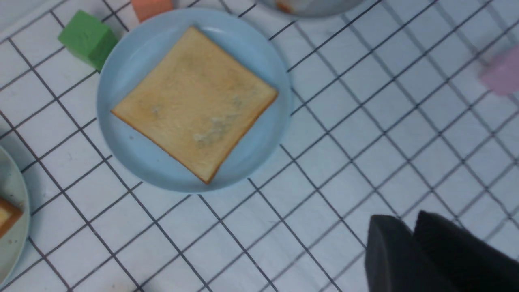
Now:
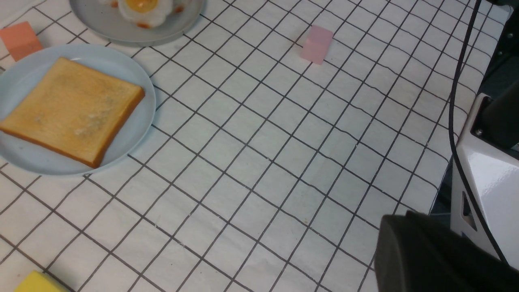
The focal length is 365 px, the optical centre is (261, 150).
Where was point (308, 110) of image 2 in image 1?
[463, 160]
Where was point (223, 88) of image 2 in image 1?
[368, 106]
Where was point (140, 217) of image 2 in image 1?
[242, 251]
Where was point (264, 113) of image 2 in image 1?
[408, 153]
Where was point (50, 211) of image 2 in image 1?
[152, 221]
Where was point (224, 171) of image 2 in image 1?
[341, 217]
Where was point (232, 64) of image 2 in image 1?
[389, 72]
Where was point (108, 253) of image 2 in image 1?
[204, 284]
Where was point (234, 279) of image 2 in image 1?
out of view
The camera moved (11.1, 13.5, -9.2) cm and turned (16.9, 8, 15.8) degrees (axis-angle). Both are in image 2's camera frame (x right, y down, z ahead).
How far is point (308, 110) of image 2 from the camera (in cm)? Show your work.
Same point in image 1: (463, 160)
Lens distortion: small
With the camera's turn undone = (463, 160) rotated by (-16.9, -8, -15.8) degrees = (416, 218)
Shift in x = 416 - 308 = 108 px
Pixels from centre = 416 - 261 = 155 px
Depth = (focal length * move right - pixels from centre * move ahead) / shift = (365 * 11.1 - 155 * (-9.2)) / 108 = (4051.5 - (-1426)) / 108 = 5477.5 / 108 = 50.7 cm
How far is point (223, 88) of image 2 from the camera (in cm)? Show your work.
Same point in image 1: (368, 106)
Lens distortion: small
With the camera's turn undone = (368, 106) rotated by (-16.9, -8, -15.8) degrees = (314, 193)
Shift in y = 193 - 88 = 105 px
Pixels from centre = 193 - 150 = 43 px
Depth = (focal length * move down - pixels from centre * move ahead) / shift = (365 * 13.5 - 43 * (-9.2)) / 105 = (4927.5 - (-395.6)) / 105 = 5323.1 / 105 = 50.7 cm
